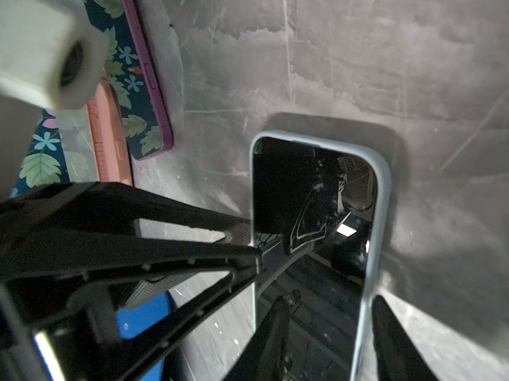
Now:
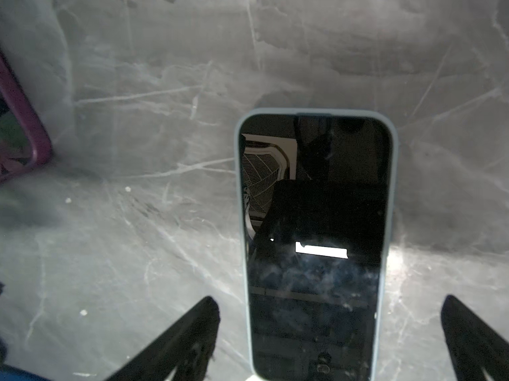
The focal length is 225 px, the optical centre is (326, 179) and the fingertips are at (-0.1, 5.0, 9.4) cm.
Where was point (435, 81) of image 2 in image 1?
[478, 133]
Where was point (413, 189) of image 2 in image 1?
[432, 258]
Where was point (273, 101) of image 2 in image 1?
[298, 130]
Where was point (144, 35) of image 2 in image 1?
[220, 64]
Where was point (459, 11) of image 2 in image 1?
out of view
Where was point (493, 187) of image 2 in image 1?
out of view
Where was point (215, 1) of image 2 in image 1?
[264, 36]
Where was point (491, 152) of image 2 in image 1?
out of view
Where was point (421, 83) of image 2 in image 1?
[457, 133]
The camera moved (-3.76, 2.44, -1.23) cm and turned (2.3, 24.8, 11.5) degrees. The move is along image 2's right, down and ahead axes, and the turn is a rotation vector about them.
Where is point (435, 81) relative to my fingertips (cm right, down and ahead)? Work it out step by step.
In image 1: (478, 133)
Lens distortion: small
With the camera's turn undone = (478, 133) rotated by (-2.3, -24.8, -11.5) degrees = (354, 133)
Shift in x = 354 - 435 = -81 px
Pixels from centre = 354 - 326 = 28 px
Depth = (focal length * move right - pixels from centre * move ahead) / shift = (225 * (-3.76) - 28 * (-1.23)) / (-81) = (-846 - (-34.44)) / (-81) = -811.56 / (-81) = 10.0 cm
Right of the camera ~ 4.8 cm
Down from the camera ~ -4.1 cm
Offset = (right, down, depth) - fingertips = (4.8, -4.1, 10.0) - (-0.1, 5.0, 9.4) = (4.9, -9.1, 0.6) cm
If I closed now, would that point be between the fingertips? no
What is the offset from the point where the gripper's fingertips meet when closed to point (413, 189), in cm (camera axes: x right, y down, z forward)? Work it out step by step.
In image 1: (432, 258)
Lens distortion: small
With the camera's turn undone = (432, 258) rotated by (-2.3, -24.8, -11.5) degrees = (342, 248)
Shift in x = 342 - 413 = -71 px
Pixels from centre = 342 - 326 = 16 px
Depth = (focal length * move right - pixels from centre * move ahead) / shift = (225 * (-3.76) - 16 * (-1.23)) / (-71) = (-846 - (-19.68)) / (-71) = -826.32 / (-71) = 11.6 cm
Right of the camera = (x - centre x) * depth / focal length = (413 - 326) * 11.6 / 225 = 4.5 cm
Down from the camera = (y - centre y) * depth / focal length = (189 - 179) * 11.6 / 225 = 0.5 cm
Offset = (right, down, depth) - fingertips = (4.5, 0.5, 11.6) - (-0.1, 5.0, 9.4) = (4.6, -4.5, 2.2) cm
If I closed now, would that point be between the fingertips? no
